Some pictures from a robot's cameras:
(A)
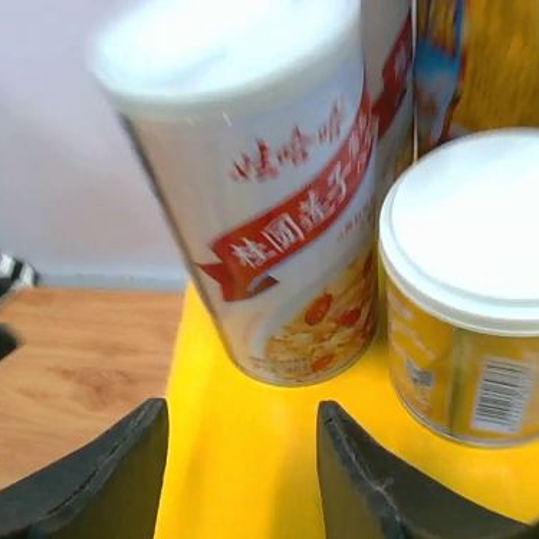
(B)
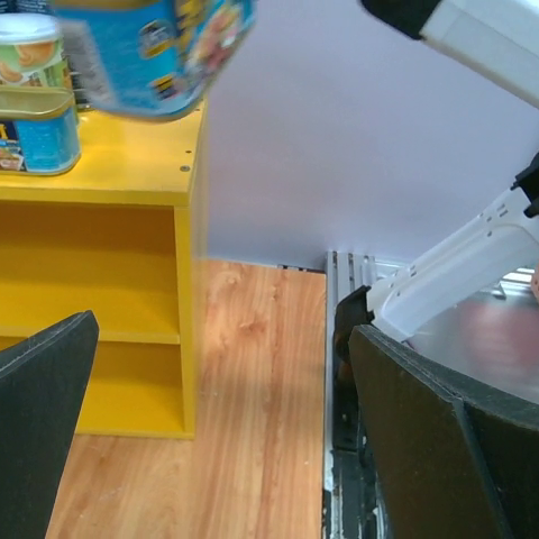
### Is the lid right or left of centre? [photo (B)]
Left.

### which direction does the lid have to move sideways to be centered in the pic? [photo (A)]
Left.

